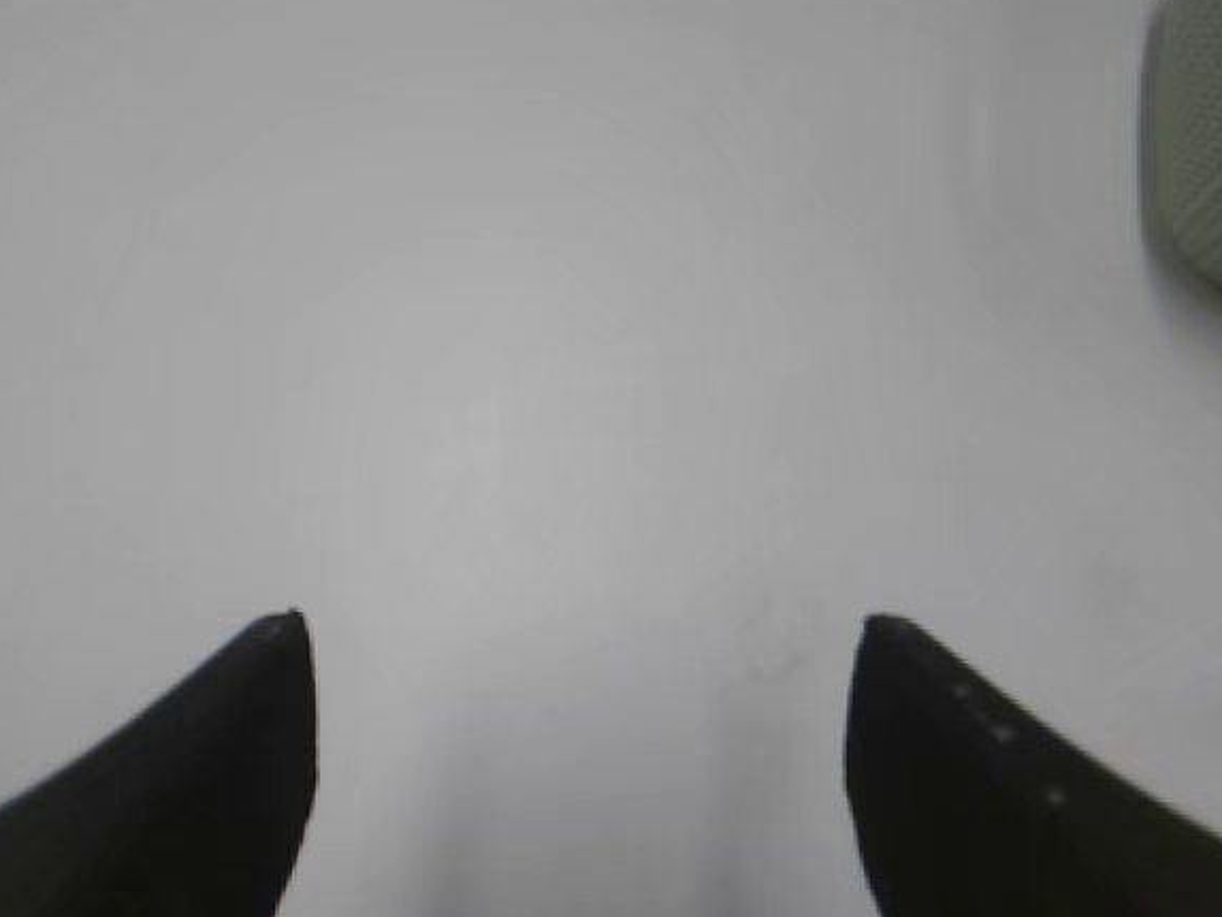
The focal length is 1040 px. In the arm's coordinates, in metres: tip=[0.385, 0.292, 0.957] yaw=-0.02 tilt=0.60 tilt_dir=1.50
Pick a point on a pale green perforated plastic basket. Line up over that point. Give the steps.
Pale green perforated plastic basket: at (1203, 129)
Spot straight below the gripper: (548, 687)
Gap right in the picture ≈ 0.203 m
Gap up in the picture ≈ 0.173 m
Picture right, in the arm's axes = (cos(yaw), sin(yaw)) = (cos(-0.02), sin(-0.02)) = (1.000, -0.020)
Picture up, in the arm's axes = (-sin(yaw), cos(yaw)) = (0.020, 1.000)
Move = gap right × picture right + gap up × picture up = 0.203 × (1.000, -0.020) + 0.173 × (0.020, 1.000) = (0.206, 0.169) m
New position = tip + move = (0.385, 0.292) + (0.206, 0.169) = (0.591, 0.461) m
Distance to move = √(0.206² + 0.169²) = 0.266 m
Lined up before moving (within 0.02 m)? 0.266 ≥ 0.02, so no
